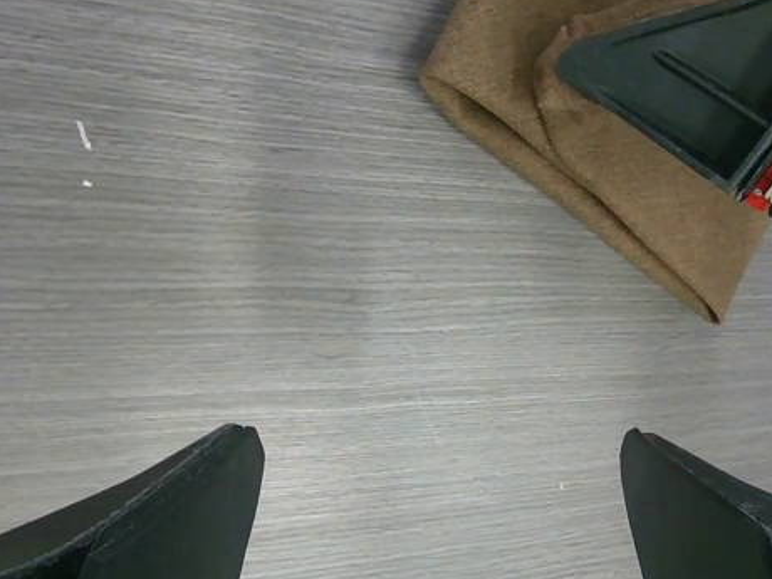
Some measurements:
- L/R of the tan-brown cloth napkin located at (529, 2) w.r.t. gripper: right
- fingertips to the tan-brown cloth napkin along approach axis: 217 mm
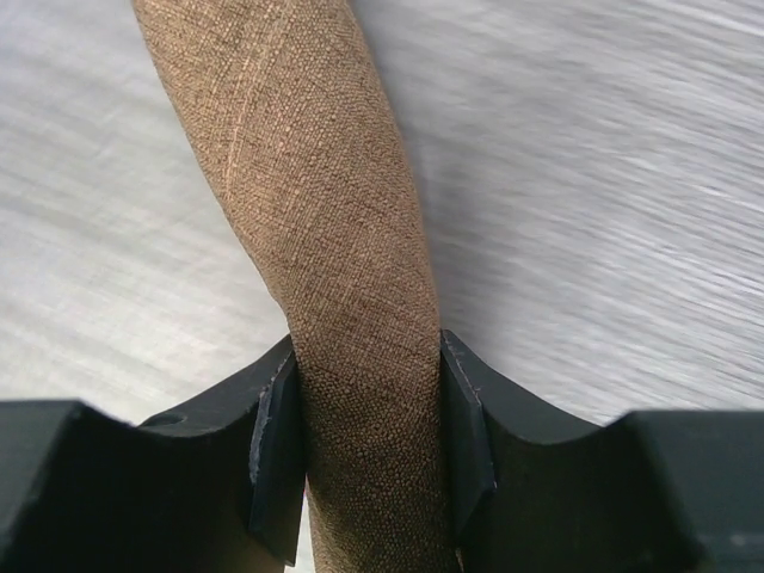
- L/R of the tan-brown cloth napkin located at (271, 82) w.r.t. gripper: left
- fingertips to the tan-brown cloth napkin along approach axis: 24 mm
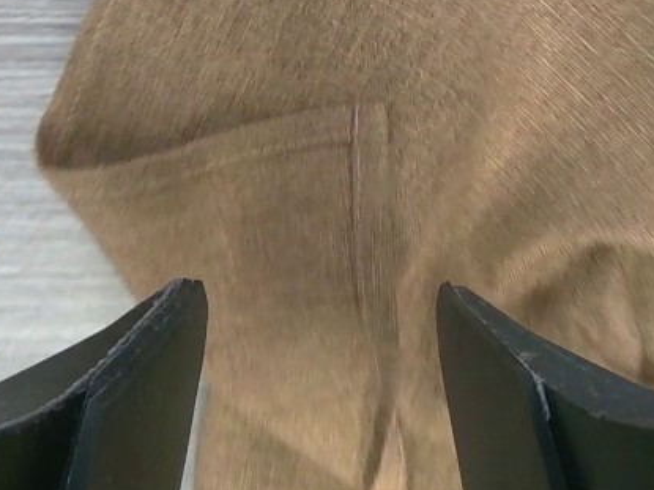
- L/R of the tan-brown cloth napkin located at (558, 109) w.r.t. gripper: right
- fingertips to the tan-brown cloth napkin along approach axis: 68 mm
